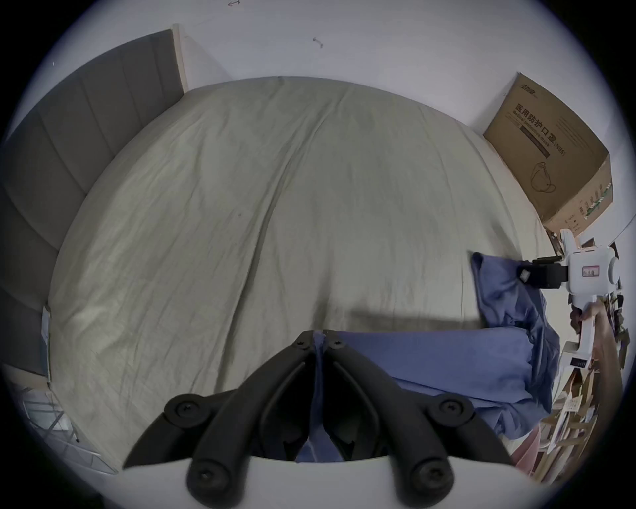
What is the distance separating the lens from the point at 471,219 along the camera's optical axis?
255 mm

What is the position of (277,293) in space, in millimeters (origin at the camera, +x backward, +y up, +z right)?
(-173, -36, -38)

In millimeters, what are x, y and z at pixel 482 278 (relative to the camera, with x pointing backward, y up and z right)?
(-197, -32, 229)

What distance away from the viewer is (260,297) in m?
0.170

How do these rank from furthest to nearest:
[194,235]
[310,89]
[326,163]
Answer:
[310,89] → [326,163] → [194,235]

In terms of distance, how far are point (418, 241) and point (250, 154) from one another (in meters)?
0.275

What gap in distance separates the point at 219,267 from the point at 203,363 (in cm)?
9.7

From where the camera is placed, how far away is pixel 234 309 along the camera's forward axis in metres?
0.161

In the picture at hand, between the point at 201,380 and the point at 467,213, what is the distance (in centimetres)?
43.9

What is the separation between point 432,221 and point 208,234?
29.3cm

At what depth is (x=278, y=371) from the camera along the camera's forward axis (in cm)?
6.8

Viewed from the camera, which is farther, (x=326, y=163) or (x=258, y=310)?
(x=326, y=163)

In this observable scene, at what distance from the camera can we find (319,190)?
23.4 cm

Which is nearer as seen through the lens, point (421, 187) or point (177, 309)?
point (177, 309)

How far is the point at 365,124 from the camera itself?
1.123 ft

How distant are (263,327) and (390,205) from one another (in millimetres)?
213

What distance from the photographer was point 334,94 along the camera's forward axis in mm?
427

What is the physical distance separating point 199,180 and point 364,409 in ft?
1.000

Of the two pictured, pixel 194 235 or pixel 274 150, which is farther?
pixel 274 150

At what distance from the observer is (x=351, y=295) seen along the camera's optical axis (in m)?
0.180

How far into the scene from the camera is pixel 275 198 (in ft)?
0.724

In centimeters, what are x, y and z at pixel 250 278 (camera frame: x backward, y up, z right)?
(-17.6, -2.3, -6.6)

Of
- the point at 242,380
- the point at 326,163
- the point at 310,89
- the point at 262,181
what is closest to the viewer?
the point at 242,380
